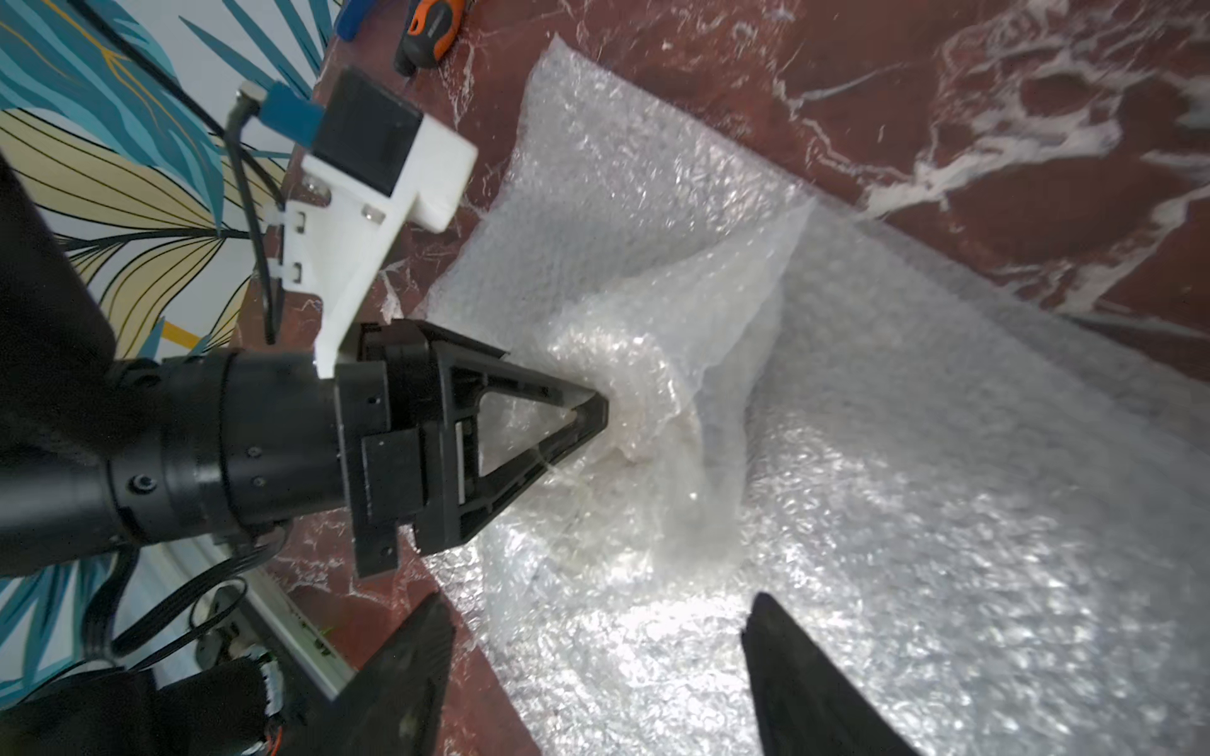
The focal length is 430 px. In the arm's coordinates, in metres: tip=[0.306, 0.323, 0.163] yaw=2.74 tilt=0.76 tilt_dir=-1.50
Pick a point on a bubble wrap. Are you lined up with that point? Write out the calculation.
Bubble wrap: pixel (968, 521)
Spot straight below the gripper: (706, 528)
Error right in the image ~ 0.113 m
Error up in the image ~ 0.011 m
Image right, in the arm's axes = (cos(yaw), sin(yaw)) = (cos(2.74), sin(2.74)) = (-0.920, 0.391)
Image up, in the arm's axes = (-sin(yaw), cos(yaw)) = (-0.391, -0.920)
Move = error right * image right + error up * image up = 0.113 * (-0.920, 0.391) + 0.011 * (-0.391, -0.920) = (-0.108, 0.034) m
Goal = tip + move = (0.306, 0.323) + (-0.108, 0.034) = (0.198, 0.357) m
Length of the move = sqrt((-0.108)**2 + 0.034**2) = 0.113 m
Lined up (within 0.02 m)? 0.113 >= 0.02, so no
